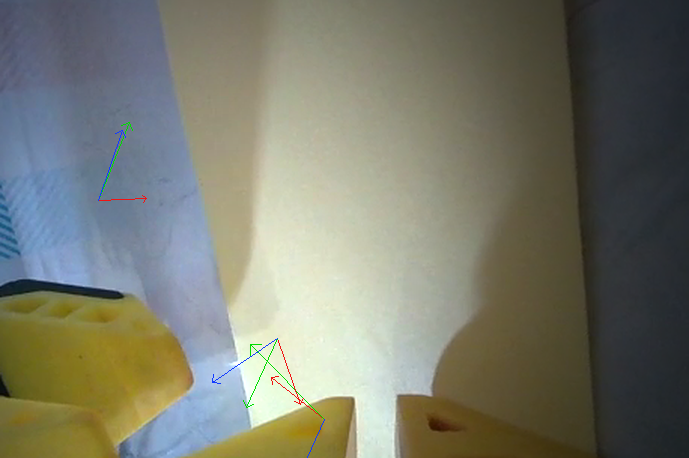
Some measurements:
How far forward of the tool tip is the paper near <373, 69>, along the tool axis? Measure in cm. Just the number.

1.7

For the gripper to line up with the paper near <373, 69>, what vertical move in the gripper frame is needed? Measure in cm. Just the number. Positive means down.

-5.3

